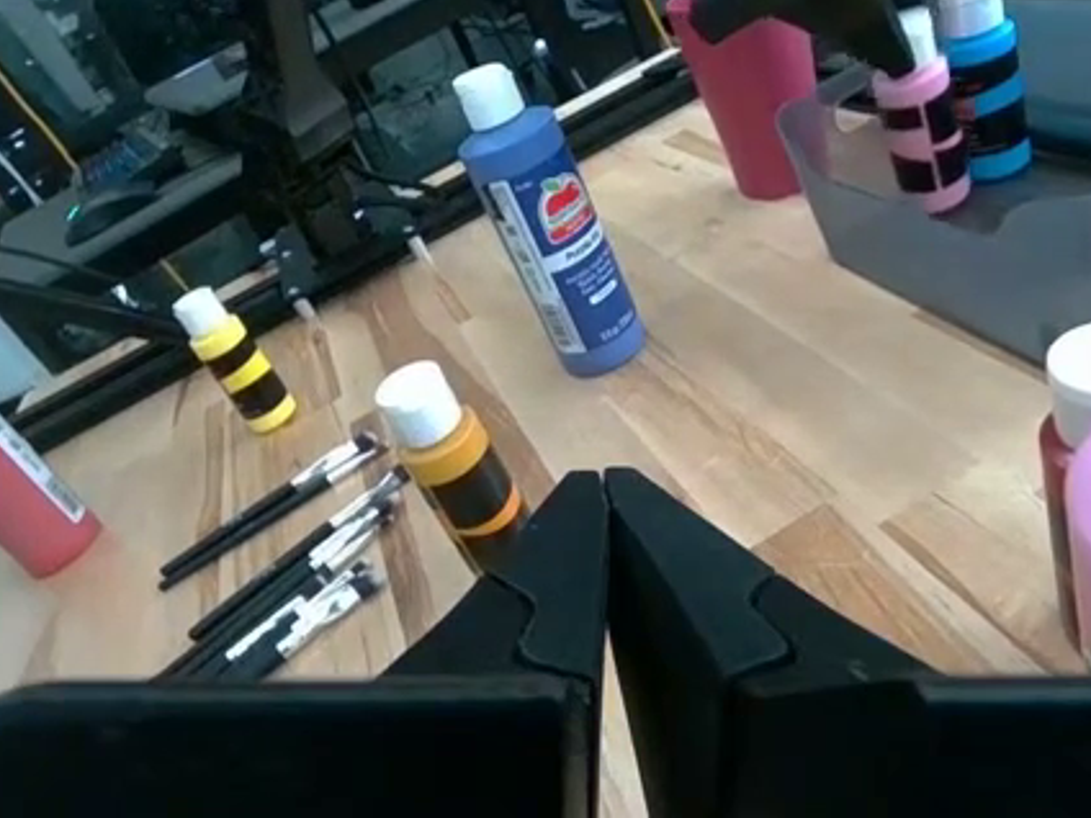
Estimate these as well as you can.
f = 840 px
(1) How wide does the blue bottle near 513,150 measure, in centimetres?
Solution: Roughly 4.7 cm.
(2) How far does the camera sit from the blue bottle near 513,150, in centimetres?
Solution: Looks like 38.4 cm.
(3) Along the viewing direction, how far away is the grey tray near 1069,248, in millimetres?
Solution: 291 mm or so.
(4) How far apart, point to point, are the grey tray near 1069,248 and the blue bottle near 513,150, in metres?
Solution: Roughly 0.226 m.
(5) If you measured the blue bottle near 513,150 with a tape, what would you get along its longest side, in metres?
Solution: Maybe 0.166 m.
